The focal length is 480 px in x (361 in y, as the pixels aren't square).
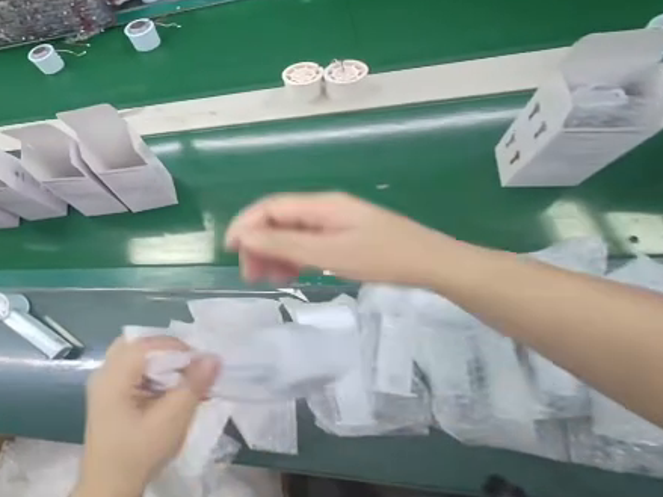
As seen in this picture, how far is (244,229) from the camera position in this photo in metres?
0.305

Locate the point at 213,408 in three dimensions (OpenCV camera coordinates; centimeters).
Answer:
(-12.3, 22.8, 53.0)

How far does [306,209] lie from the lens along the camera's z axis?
0.993 feet

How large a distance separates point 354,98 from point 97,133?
15.28 inches

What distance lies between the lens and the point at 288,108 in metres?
0.723

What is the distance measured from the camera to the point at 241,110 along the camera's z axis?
0.707 metres

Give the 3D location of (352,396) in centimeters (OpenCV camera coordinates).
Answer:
(1.4, 20.3, 57.1)

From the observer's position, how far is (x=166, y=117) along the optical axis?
0.695 m

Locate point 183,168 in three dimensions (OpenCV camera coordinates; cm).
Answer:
(-20.4, -15.3, 67.7)

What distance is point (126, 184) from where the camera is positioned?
57.7 centimetres

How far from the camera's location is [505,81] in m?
0.714

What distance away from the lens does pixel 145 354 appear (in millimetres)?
302

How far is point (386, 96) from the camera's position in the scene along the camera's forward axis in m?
0.727
